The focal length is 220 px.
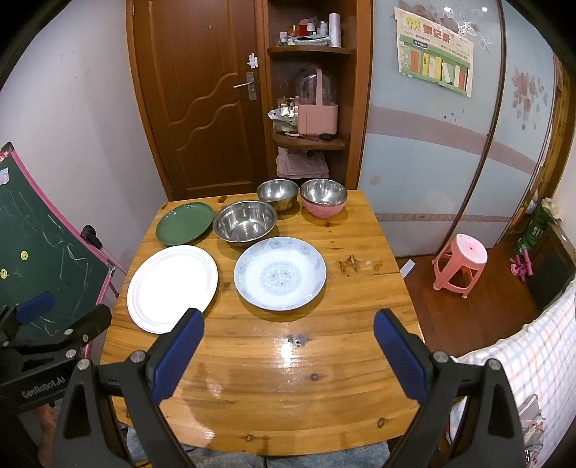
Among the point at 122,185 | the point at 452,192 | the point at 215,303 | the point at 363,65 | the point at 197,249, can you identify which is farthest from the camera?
the point at 122,185

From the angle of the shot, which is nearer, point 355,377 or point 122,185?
point 355,377

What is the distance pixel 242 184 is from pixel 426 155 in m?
1.277

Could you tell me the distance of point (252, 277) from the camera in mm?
441

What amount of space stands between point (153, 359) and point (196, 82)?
1.523 m

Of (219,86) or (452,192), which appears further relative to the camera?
(219,86)

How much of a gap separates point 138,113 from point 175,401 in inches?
64.39

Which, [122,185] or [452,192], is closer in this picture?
[452,192]

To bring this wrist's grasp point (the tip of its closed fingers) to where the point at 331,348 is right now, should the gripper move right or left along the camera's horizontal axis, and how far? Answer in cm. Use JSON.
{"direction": "right", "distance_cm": 7.2}

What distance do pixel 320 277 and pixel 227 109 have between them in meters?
1.292

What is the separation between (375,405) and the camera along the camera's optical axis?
26.7 centimetres

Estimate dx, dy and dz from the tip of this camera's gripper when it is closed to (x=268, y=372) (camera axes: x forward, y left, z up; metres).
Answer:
(0.189, 0.034, -0.168)

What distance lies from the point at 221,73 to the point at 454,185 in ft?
4.915

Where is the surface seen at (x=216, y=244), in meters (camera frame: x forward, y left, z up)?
(0.520, 0.176, 0.009)

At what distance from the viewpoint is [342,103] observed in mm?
738

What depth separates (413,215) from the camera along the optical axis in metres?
1.069

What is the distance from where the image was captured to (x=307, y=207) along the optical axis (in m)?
0.545

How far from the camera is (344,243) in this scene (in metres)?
0.509

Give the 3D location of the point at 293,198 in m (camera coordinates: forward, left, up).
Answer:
(0.556, -0.011, 0.125)

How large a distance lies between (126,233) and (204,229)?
96.2cm

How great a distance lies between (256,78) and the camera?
3.387 ft

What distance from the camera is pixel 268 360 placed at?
13.16 inches

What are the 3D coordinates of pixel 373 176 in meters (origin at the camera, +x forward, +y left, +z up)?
(0.890, -0.375, 0.315)

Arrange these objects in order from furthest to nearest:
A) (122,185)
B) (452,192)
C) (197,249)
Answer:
1. (122,185)
2. (452,192)
3. (197,249)

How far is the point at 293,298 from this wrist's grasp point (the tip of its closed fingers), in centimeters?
28.4

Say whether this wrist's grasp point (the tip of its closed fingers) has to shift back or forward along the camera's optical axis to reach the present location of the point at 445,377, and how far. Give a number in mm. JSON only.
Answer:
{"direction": "back", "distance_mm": 75}

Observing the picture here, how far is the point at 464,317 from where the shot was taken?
0.983 m
